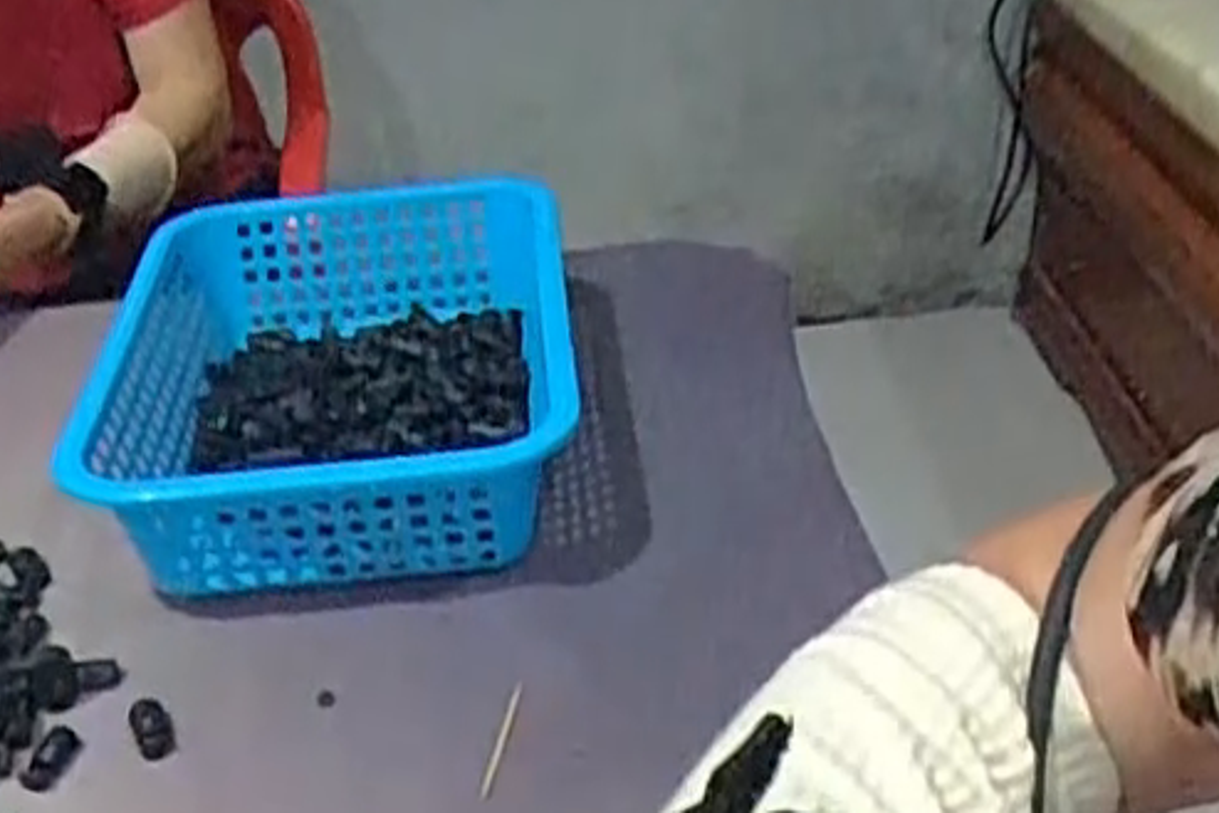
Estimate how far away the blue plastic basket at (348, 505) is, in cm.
75.7
